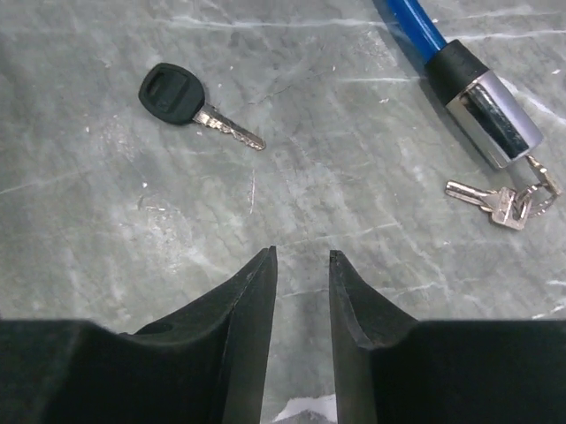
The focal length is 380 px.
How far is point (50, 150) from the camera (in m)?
0.181
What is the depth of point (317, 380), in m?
0.179
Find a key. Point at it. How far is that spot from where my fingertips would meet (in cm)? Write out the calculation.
Where the fingertips would meet: at (300, 258), depth: about 14.9 cm
Key: at (172, 90), depth: about 18.0 cm
Ahead = object depth - fingertip depth = 18.0 - 14.9 = 3.1 cm
Right of the fingertips: about -6.2 cm
Down from the fingertips: about -7.5 cm
Distance = sqrt(ahead^2 + right^2 + down^2) = sqrt(3.1^2 + (-6.2)^2 + (-7.5)^2) = 10.2 cm
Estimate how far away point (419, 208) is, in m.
0.187
